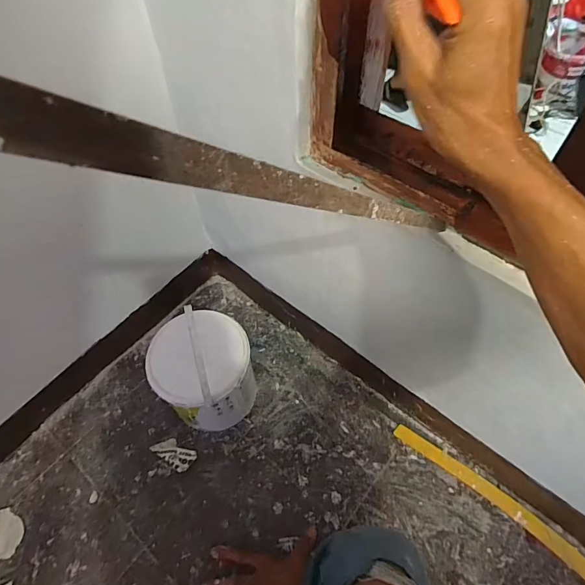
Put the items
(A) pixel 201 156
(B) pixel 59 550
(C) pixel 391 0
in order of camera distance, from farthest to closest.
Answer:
(B) pixel 59 550, (C) pixel 391 0, (A) pixel 201 156

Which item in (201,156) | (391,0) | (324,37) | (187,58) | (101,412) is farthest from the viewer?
(101,412)

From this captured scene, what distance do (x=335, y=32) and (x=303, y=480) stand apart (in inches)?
28.33

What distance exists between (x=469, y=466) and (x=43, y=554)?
0.781m

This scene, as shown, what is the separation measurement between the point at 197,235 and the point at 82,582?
66.9 centimetres

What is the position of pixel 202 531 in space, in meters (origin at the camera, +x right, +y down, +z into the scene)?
(-0.160, 0.426, 0.723)

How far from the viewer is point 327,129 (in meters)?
0.504

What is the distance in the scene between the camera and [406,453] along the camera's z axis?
2.605ft

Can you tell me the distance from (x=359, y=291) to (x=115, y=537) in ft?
1.988

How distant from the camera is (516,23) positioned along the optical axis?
0.789ft

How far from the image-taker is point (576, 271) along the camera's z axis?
256 millimetres

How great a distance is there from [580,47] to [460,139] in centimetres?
179.7

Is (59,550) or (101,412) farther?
(101,412)

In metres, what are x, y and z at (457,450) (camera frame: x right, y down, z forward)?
(0.317, 0.304, 0.777)

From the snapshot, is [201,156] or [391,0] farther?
[391,0]

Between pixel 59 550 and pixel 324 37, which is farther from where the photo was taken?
pixel 59 550

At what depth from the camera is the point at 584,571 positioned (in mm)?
687

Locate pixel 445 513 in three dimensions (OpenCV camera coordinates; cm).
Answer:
(27.8, 40.1, 73.3)

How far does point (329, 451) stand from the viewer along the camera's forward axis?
797mm

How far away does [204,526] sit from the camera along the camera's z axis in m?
0.728

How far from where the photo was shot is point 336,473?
2.544ft

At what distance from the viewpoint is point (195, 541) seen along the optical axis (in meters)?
0.716

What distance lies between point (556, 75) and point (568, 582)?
5.469 ft
